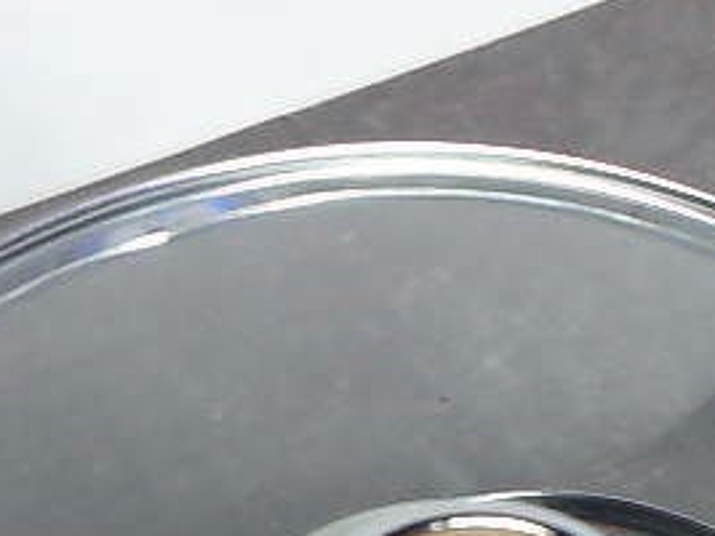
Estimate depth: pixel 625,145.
81.2 cm
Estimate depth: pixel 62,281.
20.0 cm
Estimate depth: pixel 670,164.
79.3 cm
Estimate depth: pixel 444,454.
57.7 cm
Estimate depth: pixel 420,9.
87.2 cm
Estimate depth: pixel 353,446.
56.6 cm
